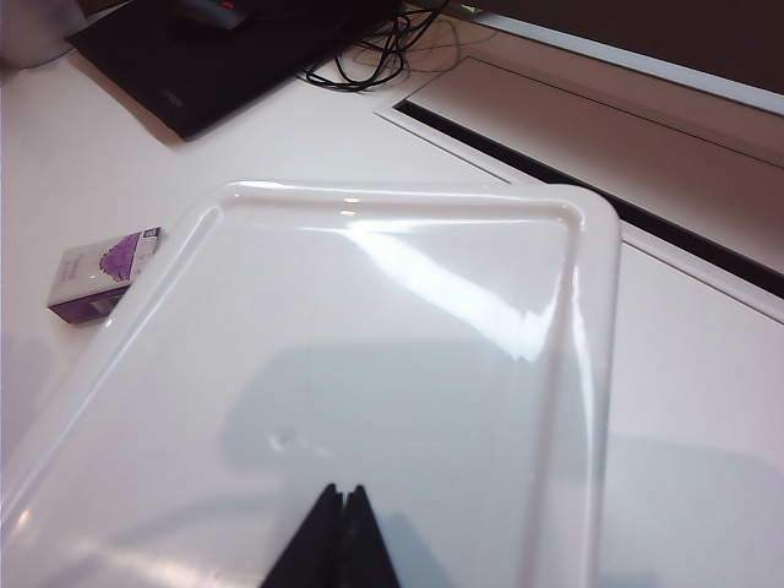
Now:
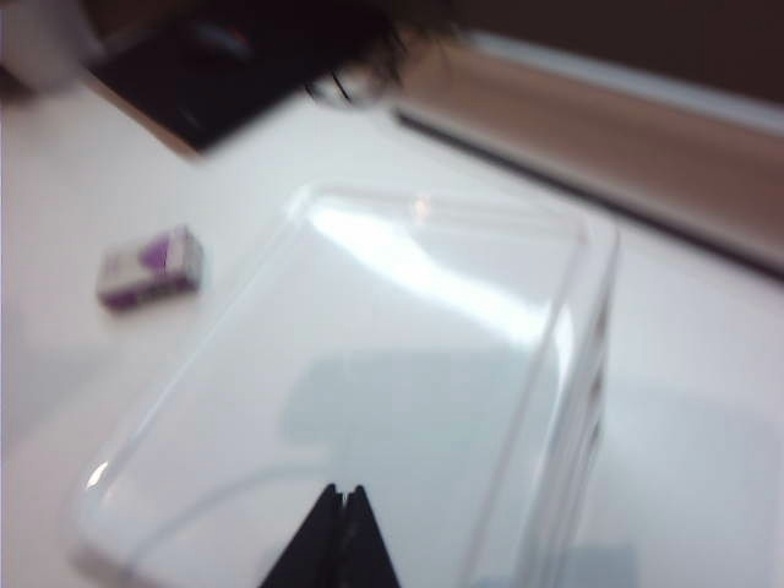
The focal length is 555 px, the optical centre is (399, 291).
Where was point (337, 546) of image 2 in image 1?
on the gripper
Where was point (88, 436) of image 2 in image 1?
out of view
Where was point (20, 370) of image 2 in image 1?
out of view
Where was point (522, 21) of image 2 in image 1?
out of view
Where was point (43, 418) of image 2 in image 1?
out of view
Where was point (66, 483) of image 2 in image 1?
out of view
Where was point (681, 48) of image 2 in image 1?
out of view
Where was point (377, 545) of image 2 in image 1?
on the gripper
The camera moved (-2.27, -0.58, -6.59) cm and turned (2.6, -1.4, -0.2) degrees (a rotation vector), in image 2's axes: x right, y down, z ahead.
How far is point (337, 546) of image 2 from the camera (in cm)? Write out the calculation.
In image 1: it moves with the camera, so can't triangulate
Estimated depth ≈ 9.0 cm
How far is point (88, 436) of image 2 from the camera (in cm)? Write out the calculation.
In image 1: out of view, so can't triangulate
Estimated depth ≈ 42.0 cm
